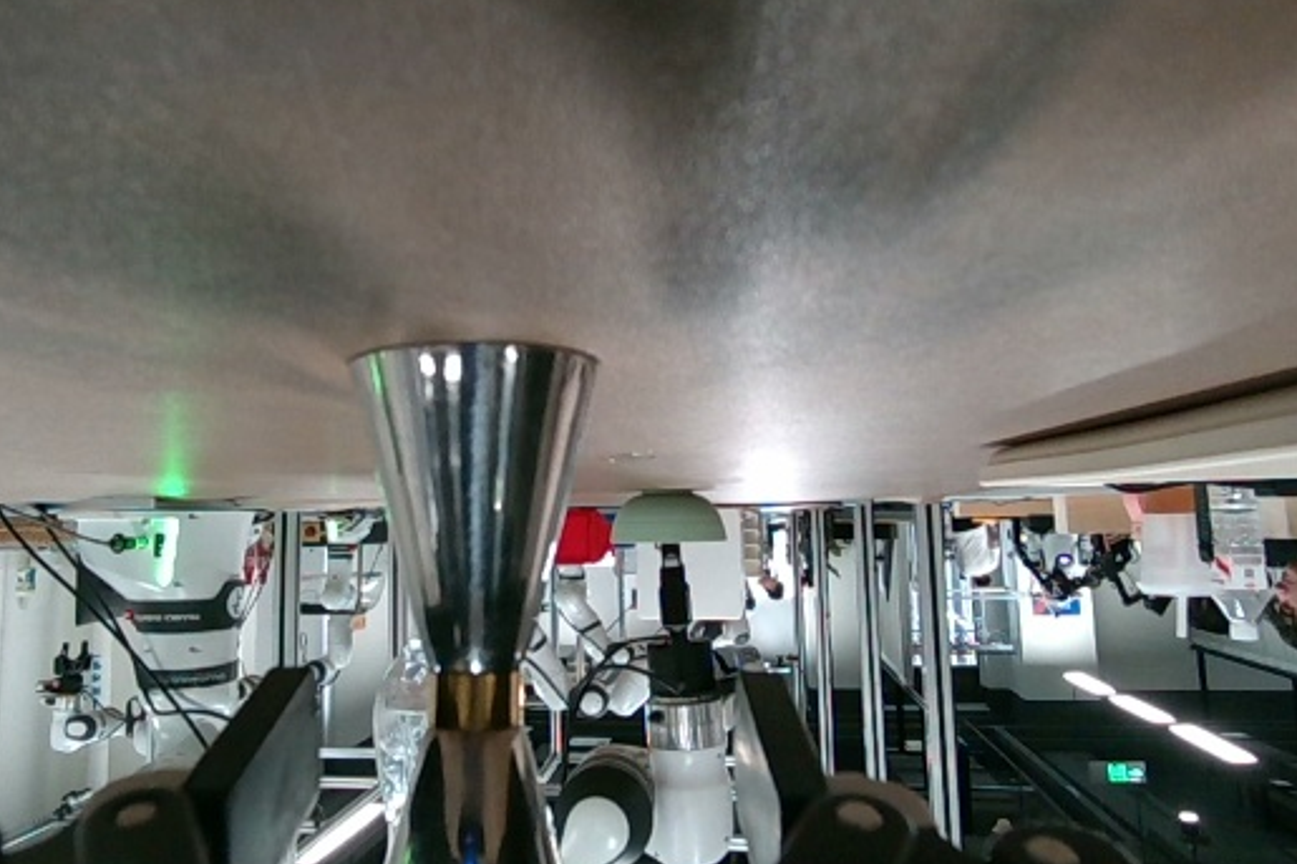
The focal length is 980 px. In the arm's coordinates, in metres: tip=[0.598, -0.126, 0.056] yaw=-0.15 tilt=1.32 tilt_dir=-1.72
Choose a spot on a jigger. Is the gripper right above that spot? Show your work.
Jigger: pixel (469, 494)
Spot straight below the gripper: (514, 436)
Error right in the image ≈ -0.004 m
Error up in the image ≈ 0.028 m, after correcting for the viewing angle (in raw pixels, the point is below the landing spot)
Image right, in the arm's axes = (cos(yaw), sin(yaw)) = (cos(-0.15), sin(-0.15)) = (0.989, -0.149)
Image up, in the arm's axes = (-sin(yaw), cos(yaw)) = (0.149, 0.989)
Move = error right × image right + error up × image up = -0.004 × (0.989, -0.149) + 0.028 × (0.149, 0.989) = (0.000, 0.028) m
Goal = tip + move = (0.598, -0.126) + (0.000, 0.028) = (0.598, -0.098) m
Length of the move = √(0.000² + 0.028²) = 0.028 m
Lined up (within 0.02 m)? 0.028 ≥ 0.02, so no
